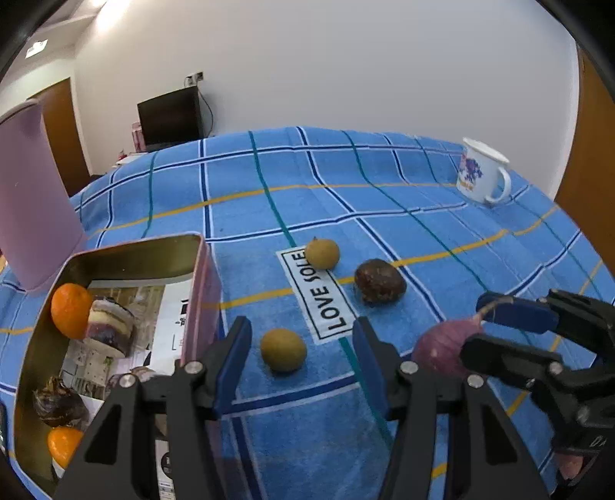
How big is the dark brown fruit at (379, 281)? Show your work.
Real size ≈ 3.6 cm
Edge pixels: (368, 259), (390, 303)
Apparent size = √((390 − 368)² + (303 − 259)²) = 49 px
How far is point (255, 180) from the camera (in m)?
0.30
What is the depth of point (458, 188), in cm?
35.2
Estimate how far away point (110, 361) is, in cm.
12.1
